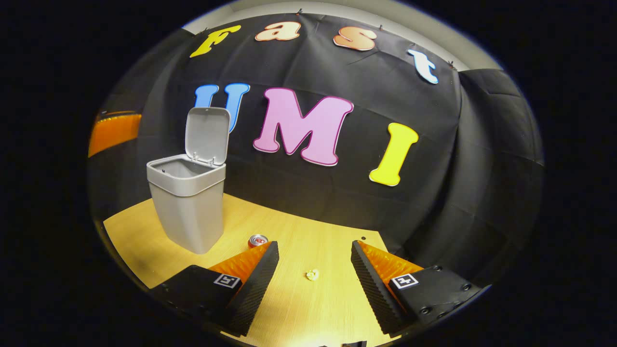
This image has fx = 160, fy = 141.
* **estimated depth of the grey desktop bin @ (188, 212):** 280 mm
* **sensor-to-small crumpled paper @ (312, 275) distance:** 370 mm
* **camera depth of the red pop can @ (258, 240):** 355 mm
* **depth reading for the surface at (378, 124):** 532 mm
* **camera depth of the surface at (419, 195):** 629 mm
